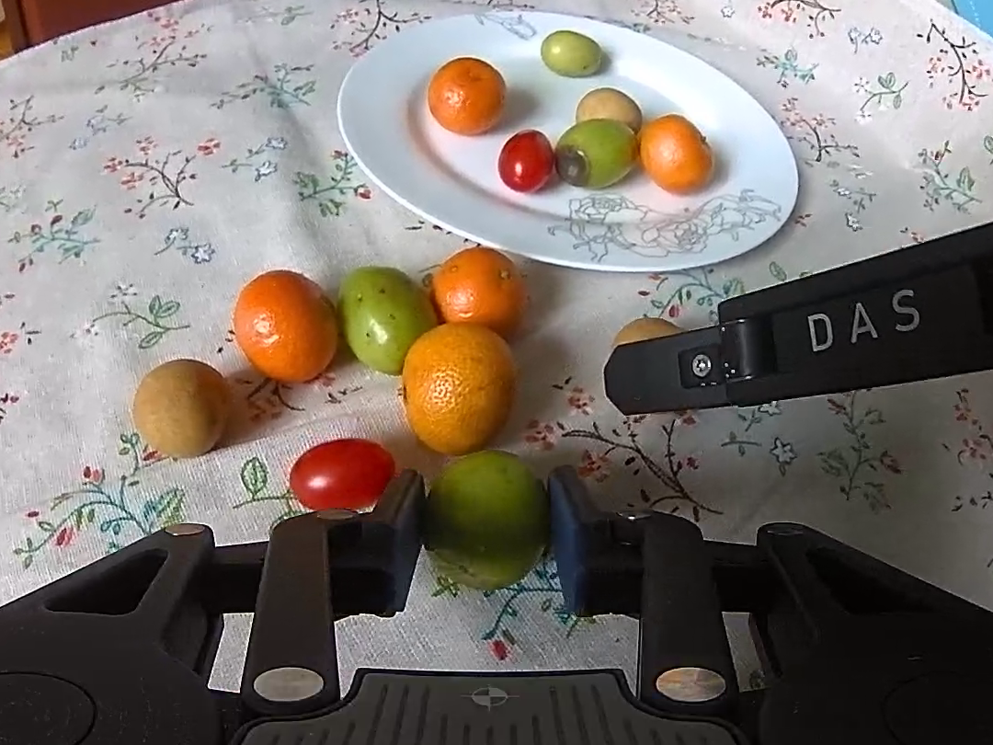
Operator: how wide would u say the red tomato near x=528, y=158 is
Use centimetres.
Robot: 2.1 cm
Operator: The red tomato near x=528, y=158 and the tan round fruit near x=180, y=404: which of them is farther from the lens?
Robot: The red tomato
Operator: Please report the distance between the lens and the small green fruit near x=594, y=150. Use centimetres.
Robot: 25.0 cm
